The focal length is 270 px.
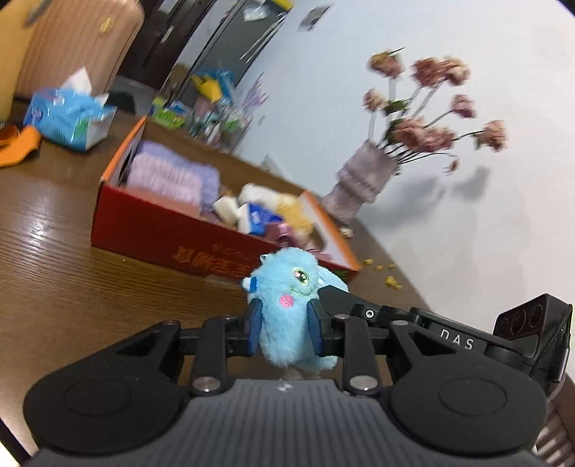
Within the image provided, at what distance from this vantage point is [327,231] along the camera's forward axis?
43.4cm

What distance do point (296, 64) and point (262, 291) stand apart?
2.069 meters

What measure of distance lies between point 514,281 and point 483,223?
0.620 feet

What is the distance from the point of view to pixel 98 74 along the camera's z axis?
31.1cm

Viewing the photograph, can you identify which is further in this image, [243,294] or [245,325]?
[243,294]

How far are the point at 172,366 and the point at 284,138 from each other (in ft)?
5.325

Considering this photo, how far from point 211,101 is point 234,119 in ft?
2.034

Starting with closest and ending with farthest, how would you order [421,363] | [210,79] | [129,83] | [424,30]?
[421,363], [424,30], [210,79], [129,83]

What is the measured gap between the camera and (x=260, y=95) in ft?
6.741

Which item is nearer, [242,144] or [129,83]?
[242,144]

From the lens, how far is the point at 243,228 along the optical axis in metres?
0.368

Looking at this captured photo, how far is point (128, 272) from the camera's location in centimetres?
21.8

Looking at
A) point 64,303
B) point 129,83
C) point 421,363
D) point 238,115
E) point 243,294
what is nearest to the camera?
point 421,363

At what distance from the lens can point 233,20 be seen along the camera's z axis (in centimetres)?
210.5

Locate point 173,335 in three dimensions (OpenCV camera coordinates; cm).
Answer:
(-4.0, 3.3, 8.4)

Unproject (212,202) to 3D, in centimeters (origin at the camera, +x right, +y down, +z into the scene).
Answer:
(-10.6, -5.3, 37.1)

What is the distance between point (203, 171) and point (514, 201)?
2.523ft

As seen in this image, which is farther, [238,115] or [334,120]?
[238,115]

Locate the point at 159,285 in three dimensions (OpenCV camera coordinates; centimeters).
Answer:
(-12.1, 4.3, 23.2)

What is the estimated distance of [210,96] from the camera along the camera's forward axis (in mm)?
2245

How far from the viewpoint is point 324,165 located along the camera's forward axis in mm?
1216

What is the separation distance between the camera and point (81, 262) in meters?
0.189

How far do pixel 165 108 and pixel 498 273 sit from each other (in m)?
3.121
